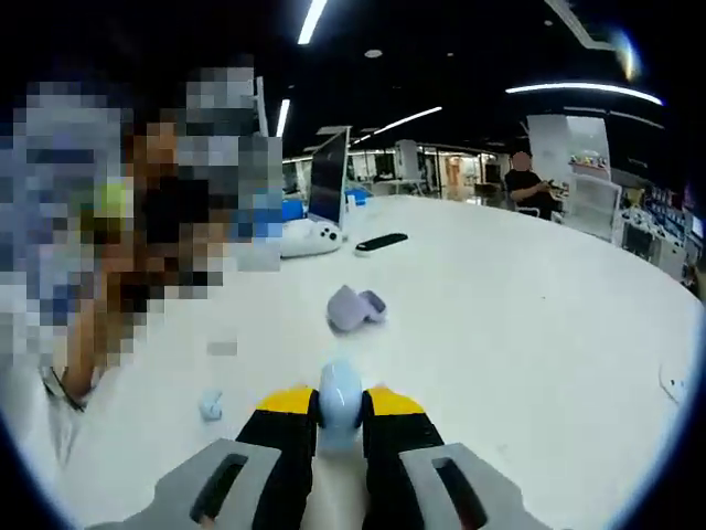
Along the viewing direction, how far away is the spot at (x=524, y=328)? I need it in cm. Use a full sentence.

In camera coordinates, the spot at (x=524, y=328) has a depth of 17.8 cm.

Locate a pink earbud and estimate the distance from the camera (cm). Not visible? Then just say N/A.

N/A

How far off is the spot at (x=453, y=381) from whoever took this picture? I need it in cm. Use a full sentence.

Along the camera's viewing axis, the spot at (x=453, y=381) is 14.8 cm out.

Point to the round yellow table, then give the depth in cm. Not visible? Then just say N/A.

N/A

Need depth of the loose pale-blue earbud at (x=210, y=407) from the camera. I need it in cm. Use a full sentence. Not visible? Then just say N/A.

Looking through the camera, the loose pale-blue earbud at (x=210, y=407) is about 14.5 cm away.

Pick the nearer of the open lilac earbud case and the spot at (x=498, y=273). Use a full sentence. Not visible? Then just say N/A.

In the depth comparison of the open lilac earbud case and the spot at (x=498, y=273), the closer one is the open lilac earbud case.

